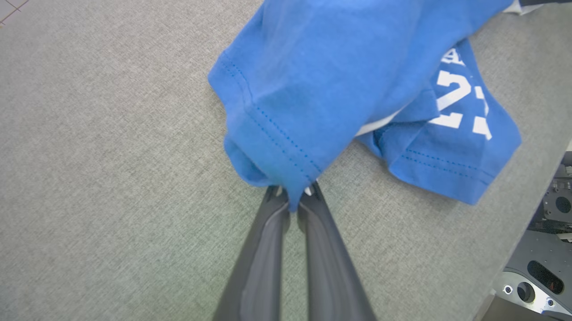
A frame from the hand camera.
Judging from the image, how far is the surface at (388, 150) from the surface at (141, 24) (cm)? 19.6
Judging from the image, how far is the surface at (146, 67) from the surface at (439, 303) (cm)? 24.0
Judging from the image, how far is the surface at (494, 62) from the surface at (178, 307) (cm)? 25.8
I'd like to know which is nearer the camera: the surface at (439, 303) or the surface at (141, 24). surface at (439, 303)
